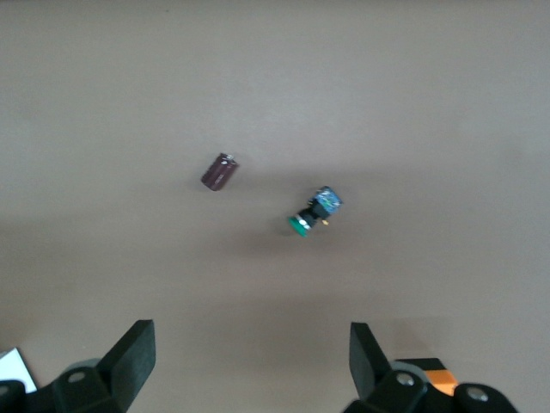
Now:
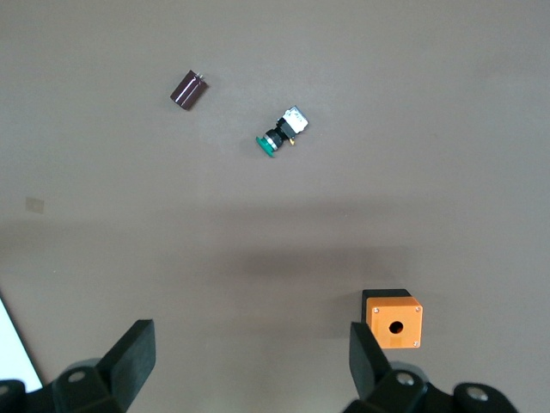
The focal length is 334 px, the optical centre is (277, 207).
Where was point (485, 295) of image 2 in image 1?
[518, 363]
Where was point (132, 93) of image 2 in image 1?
[161, 173]
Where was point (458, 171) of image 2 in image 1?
[491, 244]
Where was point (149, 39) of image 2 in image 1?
[177, 120]
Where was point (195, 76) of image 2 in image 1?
[225, 159]
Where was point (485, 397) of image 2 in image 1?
on the gripper
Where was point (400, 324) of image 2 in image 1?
hidden
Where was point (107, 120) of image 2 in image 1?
[135, 200]
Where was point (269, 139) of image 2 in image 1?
[302, 221]
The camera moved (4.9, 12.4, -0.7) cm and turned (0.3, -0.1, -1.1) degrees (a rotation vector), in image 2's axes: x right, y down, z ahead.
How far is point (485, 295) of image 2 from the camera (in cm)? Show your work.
Match in image 1: (518, 363)
Lens distortion: small
Without the rotation = (518, 363) rotated by (-0.3, 0.1, 1.1) degrees = (516, 370)
Disparity in y = 370 - 295 = 75 px
Pixels from centre = 370 - 207 = 163 px
Depth = (focal length × move down - pixels from centre × move ahead) / disparity = (334 × 12.4 - 163 × (-0.7)) / 75 = (4141.6 - (-114.1)) / 75 = 4255.7 / 75 = 56.7 cm
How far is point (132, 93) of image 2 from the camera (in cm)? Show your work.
Match in image 1: (161, 173)
Lens distortion: small
Without the rotation = (161, 173) rotated by (-0.3, 0.1, 1.1) degrees = (162, 173)
Disparity in y = 173 - 93 = 80 px
Pixels from centre = 173 - 207 = -34 px
Depth = (focal length × move down - pixels from centre × move ahead) / disparity = (334 × 12.4 - (-34) × (-0.7)) / 80 = (4141.6 - 23.8) / 80 = 4117.8 / 80 = 51.5 cm
